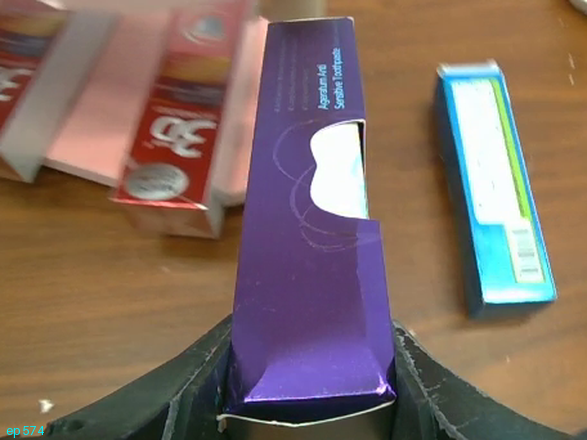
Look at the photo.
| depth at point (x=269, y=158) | 0.164 meters |
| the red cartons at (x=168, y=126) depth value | 0.325 meters |
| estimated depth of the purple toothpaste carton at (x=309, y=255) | 0.134 meters |
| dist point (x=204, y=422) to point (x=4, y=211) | 0.341 meters |
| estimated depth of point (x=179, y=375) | 0.099 meters |
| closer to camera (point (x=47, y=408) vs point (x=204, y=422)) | Point (x=204, y=422) |
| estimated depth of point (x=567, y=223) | 0.362 meters |
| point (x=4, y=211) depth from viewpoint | 0.380 meters |
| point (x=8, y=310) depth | 0.345 meters |
